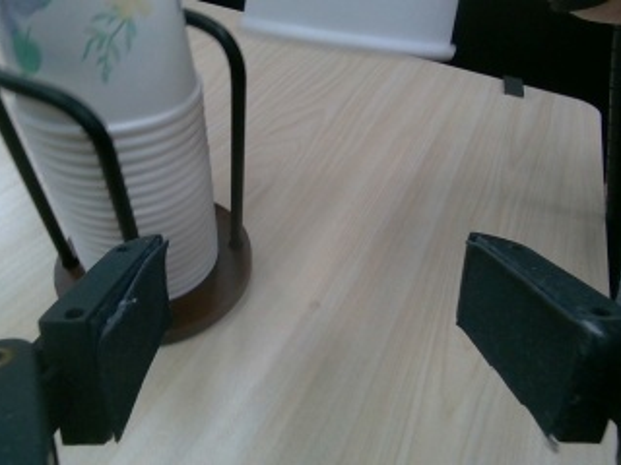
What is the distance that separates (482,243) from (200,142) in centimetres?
12.3

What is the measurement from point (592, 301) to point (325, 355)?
0.508 ft

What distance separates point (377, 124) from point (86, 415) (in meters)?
0.36

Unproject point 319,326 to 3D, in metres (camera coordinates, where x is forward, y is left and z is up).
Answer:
(0.226, -0.004, -0.050)

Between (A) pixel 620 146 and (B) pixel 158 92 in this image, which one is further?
(A) pixel 620 146

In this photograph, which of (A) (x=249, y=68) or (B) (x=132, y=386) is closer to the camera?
(B) (x=132, y=386)

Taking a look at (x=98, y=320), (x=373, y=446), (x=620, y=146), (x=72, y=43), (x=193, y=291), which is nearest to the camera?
(x=98, y=320)

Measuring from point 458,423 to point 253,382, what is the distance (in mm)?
96

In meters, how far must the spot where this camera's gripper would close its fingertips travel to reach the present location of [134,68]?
0.09

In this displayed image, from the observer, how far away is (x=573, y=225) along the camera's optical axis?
0.32 m

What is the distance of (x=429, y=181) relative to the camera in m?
0.34

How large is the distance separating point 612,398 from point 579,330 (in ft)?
0.04

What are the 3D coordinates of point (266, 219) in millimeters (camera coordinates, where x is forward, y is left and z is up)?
(280, 30, 8)

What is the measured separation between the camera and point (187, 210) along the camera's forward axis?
0.18 m

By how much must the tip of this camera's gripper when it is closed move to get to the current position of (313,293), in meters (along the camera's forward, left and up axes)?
(0.127, -0.002, -0.027)

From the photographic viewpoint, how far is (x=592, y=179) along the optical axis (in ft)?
1.22

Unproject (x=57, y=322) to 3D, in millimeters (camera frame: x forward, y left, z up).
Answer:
(60, 38, -13)

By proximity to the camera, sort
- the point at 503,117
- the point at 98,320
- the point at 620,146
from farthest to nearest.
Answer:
1. the point at 503,117
2. the point at 620,146
3. the point at 98,320

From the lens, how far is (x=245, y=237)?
0.25 metres

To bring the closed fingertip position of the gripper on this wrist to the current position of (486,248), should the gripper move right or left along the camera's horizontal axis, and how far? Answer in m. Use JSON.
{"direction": "right", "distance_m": 0.038}

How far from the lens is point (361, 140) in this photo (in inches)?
14.49

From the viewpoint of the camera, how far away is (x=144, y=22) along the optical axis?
12.8 centimetres

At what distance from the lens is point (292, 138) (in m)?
0.36

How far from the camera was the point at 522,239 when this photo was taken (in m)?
0.30

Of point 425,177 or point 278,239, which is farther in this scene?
point 425,177

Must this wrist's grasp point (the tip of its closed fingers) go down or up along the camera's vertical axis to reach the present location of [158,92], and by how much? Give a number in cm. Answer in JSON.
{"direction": "up", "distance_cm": 5.7}

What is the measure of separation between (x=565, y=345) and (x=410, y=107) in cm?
38.7
